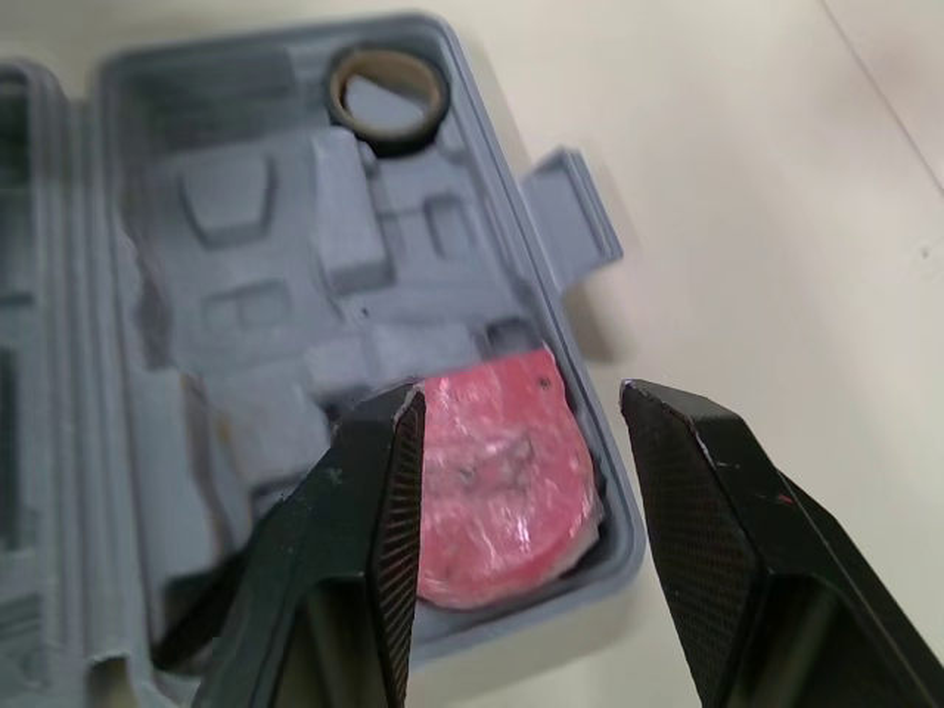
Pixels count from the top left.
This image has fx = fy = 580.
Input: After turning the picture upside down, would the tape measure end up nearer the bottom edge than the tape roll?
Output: no
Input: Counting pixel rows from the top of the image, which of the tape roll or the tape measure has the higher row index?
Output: the tape measure
